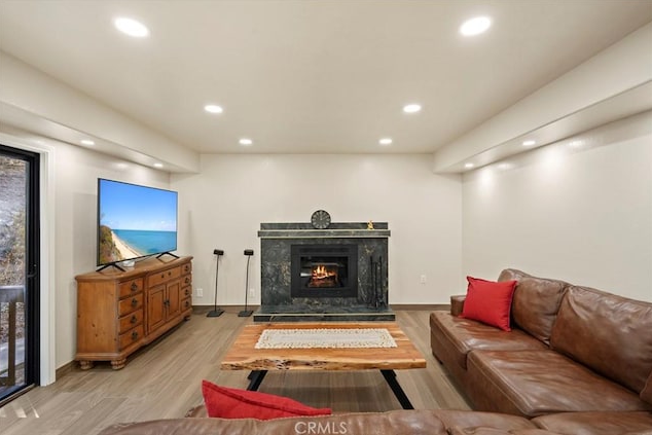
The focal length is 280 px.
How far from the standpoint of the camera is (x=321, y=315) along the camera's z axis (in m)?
3.97

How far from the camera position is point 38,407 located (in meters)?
2.18

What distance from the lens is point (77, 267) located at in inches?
110

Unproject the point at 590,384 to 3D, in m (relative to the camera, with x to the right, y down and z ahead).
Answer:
(1.50, 0.94, 1.59)

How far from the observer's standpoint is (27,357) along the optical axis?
96.5 inches

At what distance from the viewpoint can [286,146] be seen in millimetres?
4047

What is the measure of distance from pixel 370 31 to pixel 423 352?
3042mm

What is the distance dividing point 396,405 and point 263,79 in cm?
269

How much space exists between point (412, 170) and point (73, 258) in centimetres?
445

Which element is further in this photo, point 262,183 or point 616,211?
point 262,183

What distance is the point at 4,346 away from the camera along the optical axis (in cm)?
236

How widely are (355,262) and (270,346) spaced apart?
2363 mm

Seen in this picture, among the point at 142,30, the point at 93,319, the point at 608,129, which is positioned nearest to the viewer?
the point at 142,30

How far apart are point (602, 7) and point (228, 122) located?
2935 mm

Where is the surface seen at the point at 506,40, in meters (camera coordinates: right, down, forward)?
(1.06, -1.04, 1.65)

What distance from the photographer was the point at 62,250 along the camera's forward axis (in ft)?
8.70

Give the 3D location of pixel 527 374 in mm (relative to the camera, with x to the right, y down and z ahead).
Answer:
(1223, 957, 1706)

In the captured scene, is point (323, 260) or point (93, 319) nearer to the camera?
point (93, 319)

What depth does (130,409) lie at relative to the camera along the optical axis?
215 centimetres

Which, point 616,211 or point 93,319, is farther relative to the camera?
point 93,319

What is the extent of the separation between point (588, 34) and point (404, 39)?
3.42ft

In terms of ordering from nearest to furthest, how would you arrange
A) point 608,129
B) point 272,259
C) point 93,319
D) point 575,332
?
point 575,332 < point 608,129 < point 93,319 < point 272,259

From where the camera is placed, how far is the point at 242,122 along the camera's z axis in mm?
3037
